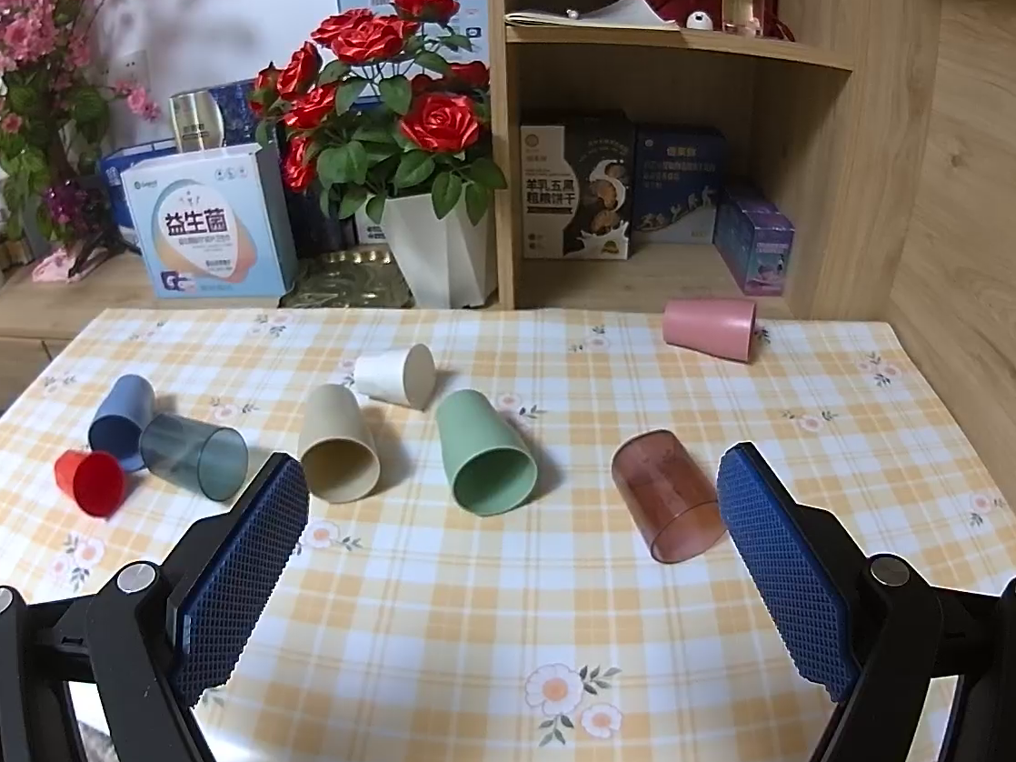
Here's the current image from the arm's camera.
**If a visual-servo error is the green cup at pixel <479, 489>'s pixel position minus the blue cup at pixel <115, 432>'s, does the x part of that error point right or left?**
right

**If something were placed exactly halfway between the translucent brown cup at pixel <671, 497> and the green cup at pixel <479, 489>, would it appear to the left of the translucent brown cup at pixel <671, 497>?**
yes

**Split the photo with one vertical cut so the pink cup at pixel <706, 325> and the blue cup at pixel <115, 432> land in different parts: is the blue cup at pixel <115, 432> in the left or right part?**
left

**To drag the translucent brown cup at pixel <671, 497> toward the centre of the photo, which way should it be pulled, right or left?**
left

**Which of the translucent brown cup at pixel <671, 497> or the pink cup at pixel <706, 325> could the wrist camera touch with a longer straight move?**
the pink cup

